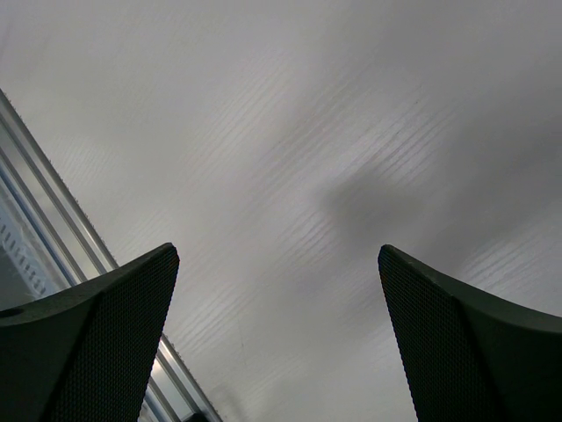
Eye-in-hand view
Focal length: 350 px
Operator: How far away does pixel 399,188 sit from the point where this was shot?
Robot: 8.0 inches.
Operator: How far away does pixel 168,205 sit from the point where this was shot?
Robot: 11.0 inches.
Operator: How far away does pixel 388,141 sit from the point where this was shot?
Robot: 8.0 inches.
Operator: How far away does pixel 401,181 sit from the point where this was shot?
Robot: 8.0 inches.
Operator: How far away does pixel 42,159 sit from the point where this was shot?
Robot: 13.4 inches.
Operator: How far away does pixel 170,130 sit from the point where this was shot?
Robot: 10.5 inches.
